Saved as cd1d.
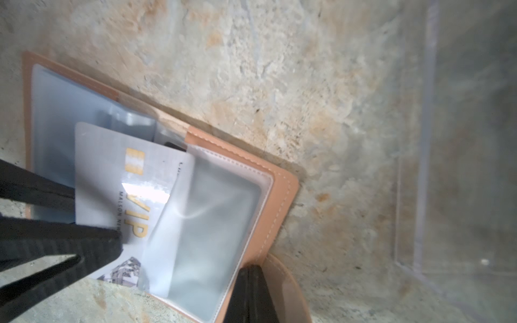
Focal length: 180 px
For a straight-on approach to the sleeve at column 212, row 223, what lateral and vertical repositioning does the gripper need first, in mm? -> 21 mm to the left, 20 mm up.
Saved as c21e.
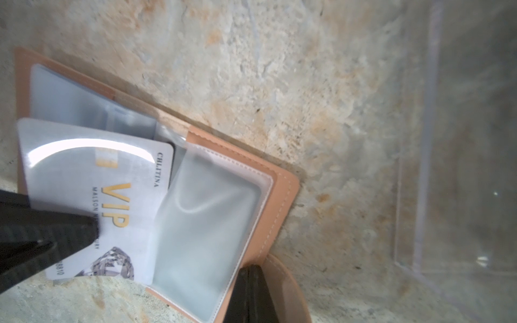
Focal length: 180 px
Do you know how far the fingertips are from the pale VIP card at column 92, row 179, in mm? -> About 92 mm.
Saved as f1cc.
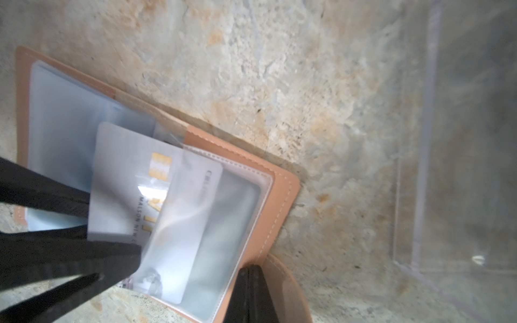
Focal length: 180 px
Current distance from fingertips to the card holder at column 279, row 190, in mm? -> About 44 mm.
